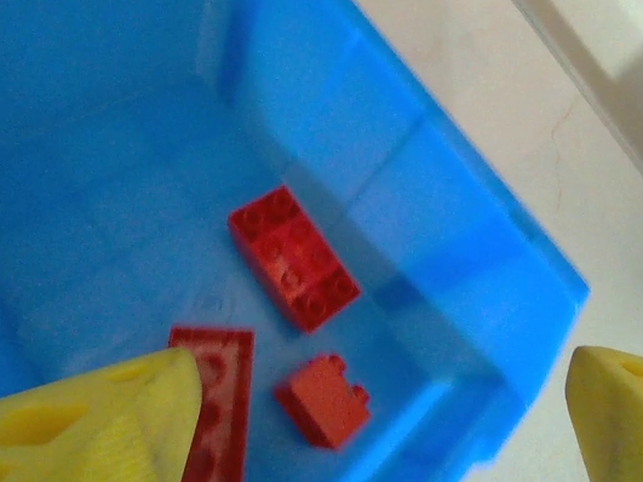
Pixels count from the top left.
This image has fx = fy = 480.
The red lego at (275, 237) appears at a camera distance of 215 millimeters.
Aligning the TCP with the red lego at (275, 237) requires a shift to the left.
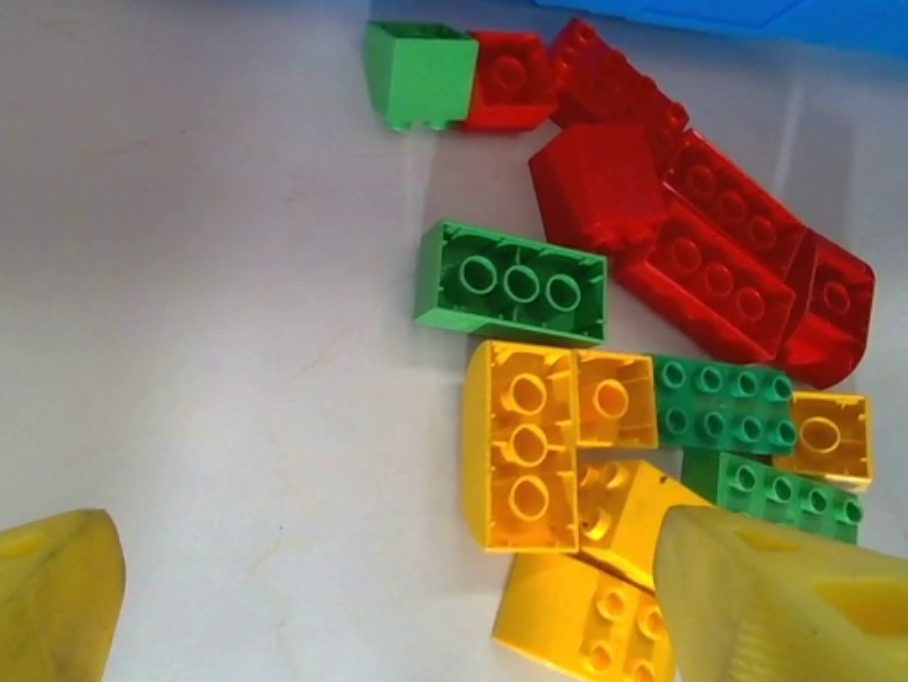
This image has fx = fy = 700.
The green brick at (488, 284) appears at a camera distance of 233 millimeters.
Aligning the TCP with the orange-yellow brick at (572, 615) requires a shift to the right.
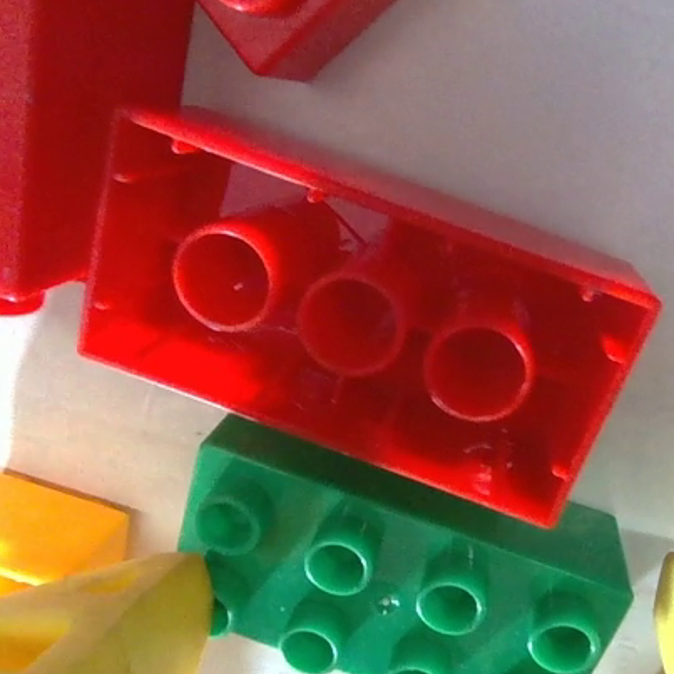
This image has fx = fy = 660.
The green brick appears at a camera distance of 93 millimeters.
